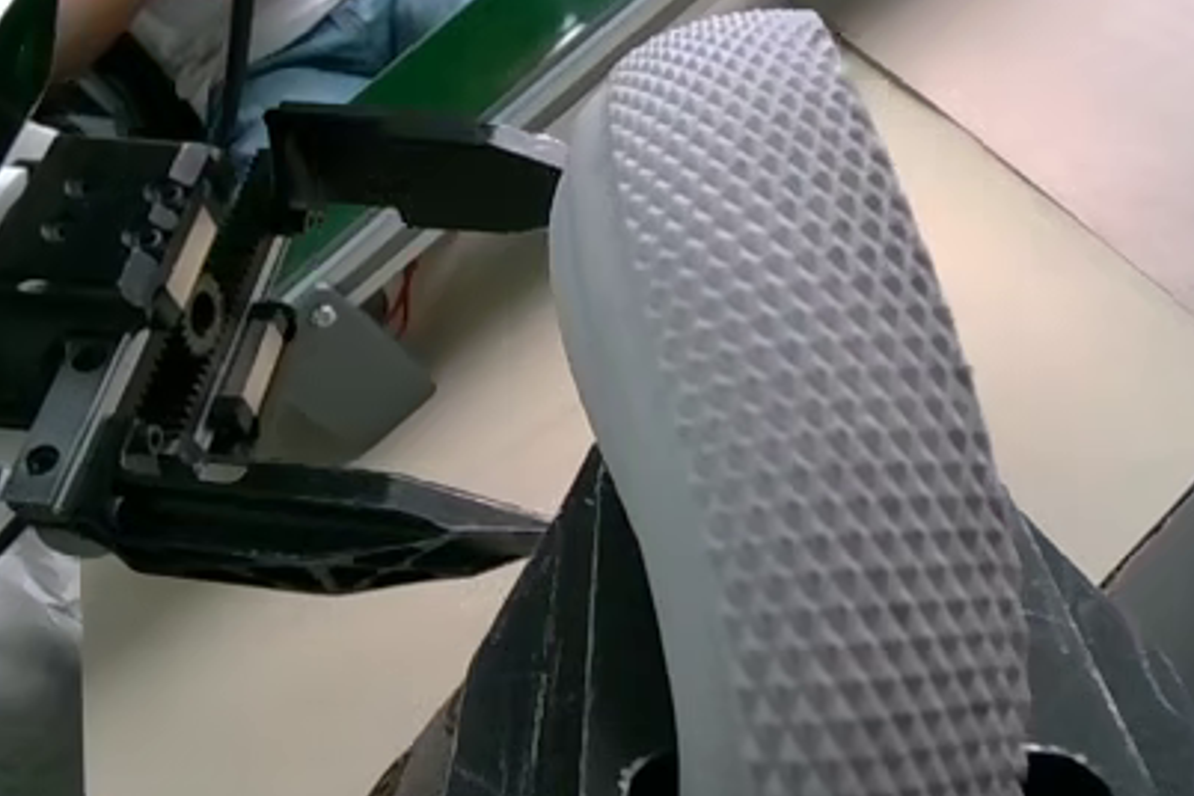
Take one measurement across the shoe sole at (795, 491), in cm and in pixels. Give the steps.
Physical size ~ 2.1 cm
Edge pixels: (634, 531), (990, 444)
Size in pixels = sqrt((990 - 634)**2 + (531 - 444)**2) = 366 px
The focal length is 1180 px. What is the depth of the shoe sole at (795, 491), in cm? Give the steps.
Depth = focal length * physical size / size in pixels = 1180 * 2.1 / 366 = 6.8 cm
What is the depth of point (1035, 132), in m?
0.383
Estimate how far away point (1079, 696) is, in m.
0.069
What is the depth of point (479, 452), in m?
0.395
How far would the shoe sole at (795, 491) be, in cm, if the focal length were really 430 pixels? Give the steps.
Depth = focal length * physical size / size in pixels = 430 * 2.1 / 366 = 2.5 cm
